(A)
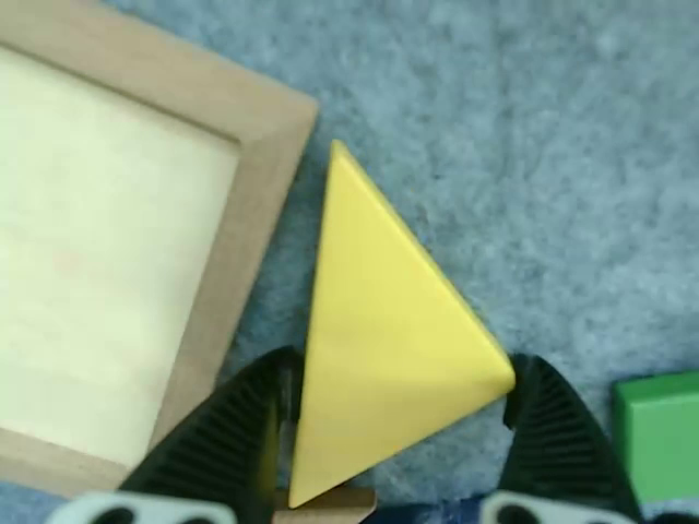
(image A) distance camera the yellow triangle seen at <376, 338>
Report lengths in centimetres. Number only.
10.0

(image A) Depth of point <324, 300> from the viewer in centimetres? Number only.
9.6

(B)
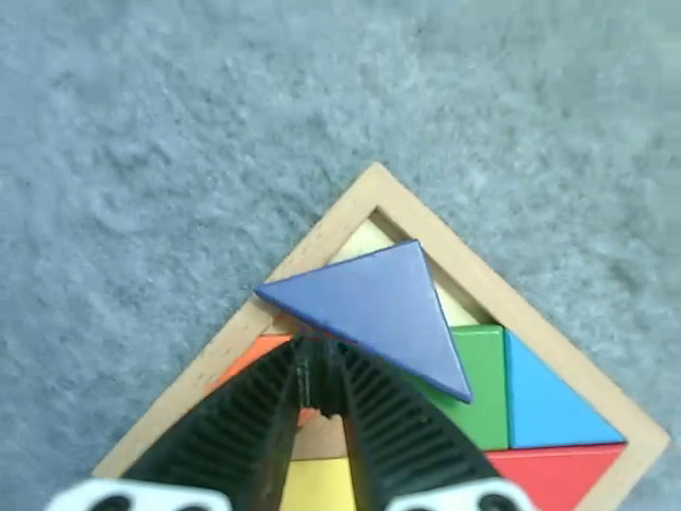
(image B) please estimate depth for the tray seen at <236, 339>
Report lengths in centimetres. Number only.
13.7

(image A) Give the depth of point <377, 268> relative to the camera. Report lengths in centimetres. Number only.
9.3

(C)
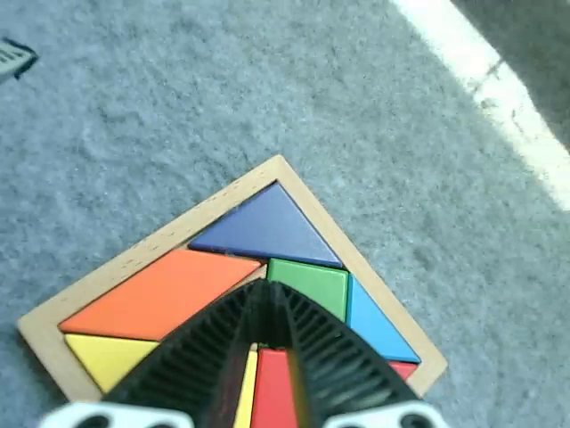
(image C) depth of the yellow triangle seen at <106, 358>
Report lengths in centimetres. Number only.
13.9

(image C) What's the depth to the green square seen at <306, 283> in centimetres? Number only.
16.6

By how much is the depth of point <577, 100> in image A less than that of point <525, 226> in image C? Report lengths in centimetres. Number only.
13.4

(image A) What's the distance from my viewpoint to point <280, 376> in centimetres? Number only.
10.4

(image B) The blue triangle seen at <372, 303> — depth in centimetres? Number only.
12.8

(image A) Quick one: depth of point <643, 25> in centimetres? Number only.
8.1

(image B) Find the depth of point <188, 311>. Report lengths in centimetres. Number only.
14.5

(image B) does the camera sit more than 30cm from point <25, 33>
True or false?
False

